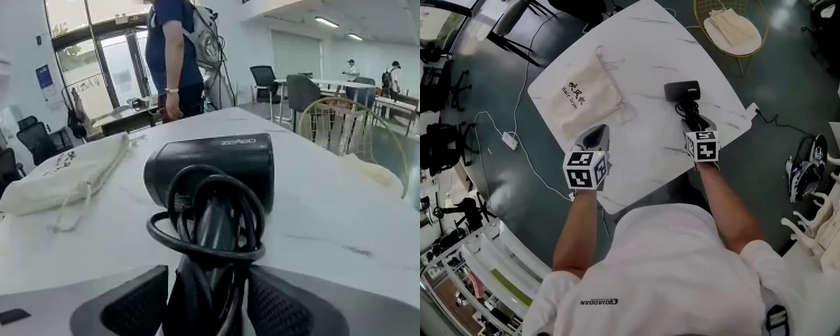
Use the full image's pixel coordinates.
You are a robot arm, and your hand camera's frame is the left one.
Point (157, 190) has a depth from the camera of 14.9 centimeters.
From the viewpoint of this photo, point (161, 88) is 97.5 centimeters away.
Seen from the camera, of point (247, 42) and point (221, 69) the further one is point (247, 42).
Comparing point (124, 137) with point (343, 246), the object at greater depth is point (124, 137).
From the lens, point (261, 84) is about 253.7 centimeters away.
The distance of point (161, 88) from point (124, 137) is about 70.2 centimeters.
